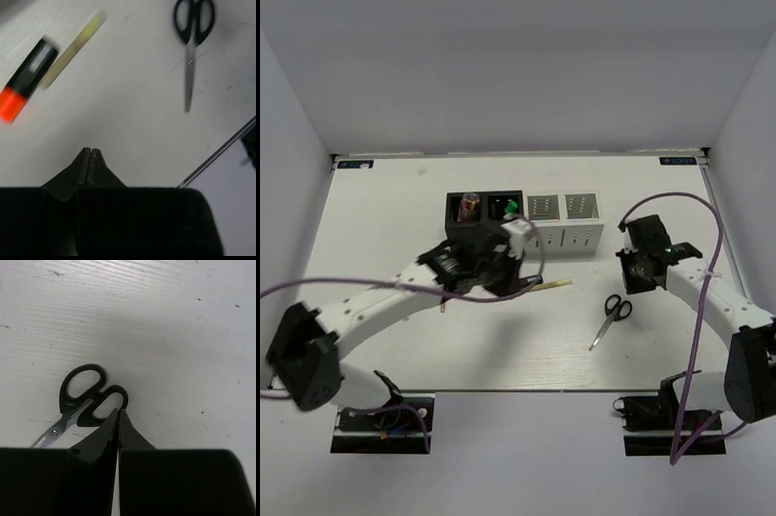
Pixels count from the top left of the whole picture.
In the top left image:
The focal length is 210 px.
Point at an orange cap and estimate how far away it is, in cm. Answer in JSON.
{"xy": [24, 80], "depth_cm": 23.3}
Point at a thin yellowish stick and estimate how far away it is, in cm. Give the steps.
Pixel: (72, 49)
Opposite edges: (40, 87), (104, 12)
Span in pixels = √((104 − 40)² + (87 − 12)²) = 99 px
True span ≈ 12.0 cm
Depth = focal length × true span ÷ span in pixels = 210 × 12.0 ÷ 99 = 25.5 cm
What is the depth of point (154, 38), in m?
0.279
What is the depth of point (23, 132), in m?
0.256
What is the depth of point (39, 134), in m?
0.261
